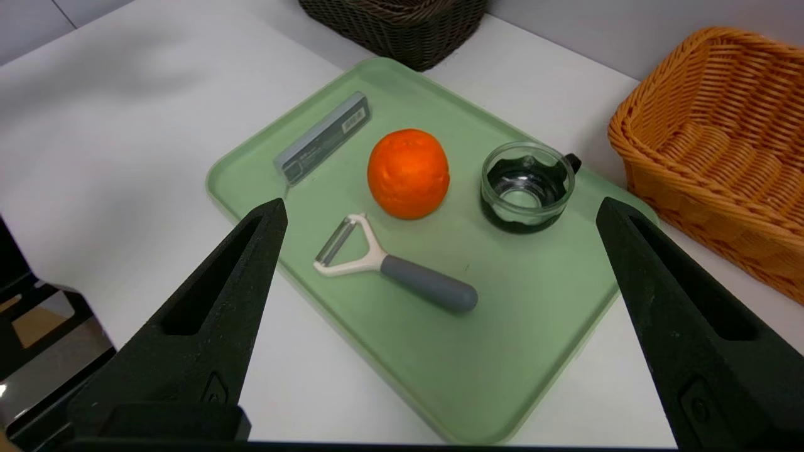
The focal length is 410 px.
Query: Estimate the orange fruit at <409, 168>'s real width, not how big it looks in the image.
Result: 6.9 centimetres
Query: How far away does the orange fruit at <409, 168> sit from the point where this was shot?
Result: 33.3 centimetres
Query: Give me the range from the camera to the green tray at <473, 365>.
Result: 31.4 centimetres
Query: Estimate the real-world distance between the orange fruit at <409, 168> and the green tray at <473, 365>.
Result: 16.3 centimetres
